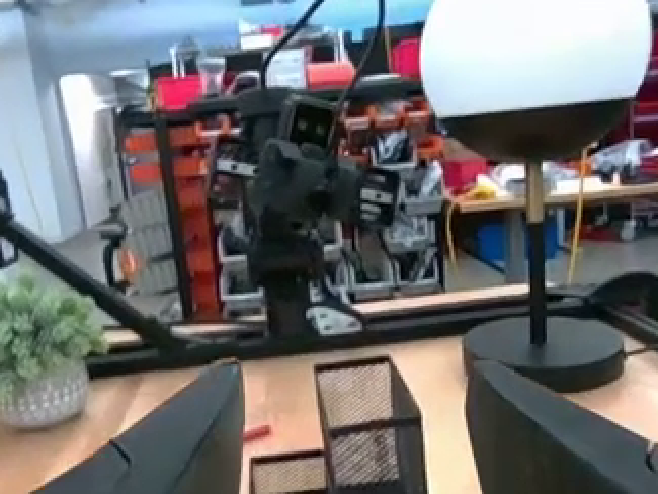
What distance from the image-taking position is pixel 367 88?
225.1cm

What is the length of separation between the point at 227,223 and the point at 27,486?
1888mm

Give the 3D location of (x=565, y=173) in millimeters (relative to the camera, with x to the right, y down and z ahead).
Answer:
(890, -277, 2544)

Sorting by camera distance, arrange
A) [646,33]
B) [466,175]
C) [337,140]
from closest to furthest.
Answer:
[646,33], [337,140], [466,175]

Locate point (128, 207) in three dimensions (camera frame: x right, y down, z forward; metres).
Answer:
(-0.875, -0.170, 2.809)

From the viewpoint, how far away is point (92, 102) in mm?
5230

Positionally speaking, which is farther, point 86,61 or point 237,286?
point 86,61

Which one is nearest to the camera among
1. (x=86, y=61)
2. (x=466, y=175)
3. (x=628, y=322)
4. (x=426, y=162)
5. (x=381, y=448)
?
(x=381, y=448)

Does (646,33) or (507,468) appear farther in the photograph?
(646,33)

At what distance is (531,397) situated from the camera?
0.294 feet

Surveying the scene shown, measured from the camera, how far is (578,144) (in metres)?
0.583

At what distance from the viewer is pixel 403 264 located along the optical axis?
2.385 metres

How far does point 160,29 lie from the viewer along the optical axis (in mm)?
5183

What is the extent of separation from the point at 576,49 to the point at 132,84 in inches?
203.56

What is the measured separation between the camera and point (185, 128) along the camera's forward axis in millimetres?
2586

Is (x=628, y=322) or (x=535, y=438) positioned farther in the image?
(x=628, y=322)

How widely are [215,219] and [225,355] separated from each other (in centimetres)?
178.8

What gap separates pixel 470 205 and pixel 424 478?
207.7 centimetres

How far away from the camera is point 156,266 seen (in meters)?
2.791

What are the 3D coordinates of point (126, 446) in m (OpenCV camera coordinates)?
(-0.023, 0.023, 0.072)

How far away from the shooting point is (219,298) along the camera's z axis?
8.226 feet

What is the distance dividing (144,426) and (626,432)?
0.190 feet

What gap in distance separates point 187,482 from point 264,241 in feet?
2.183
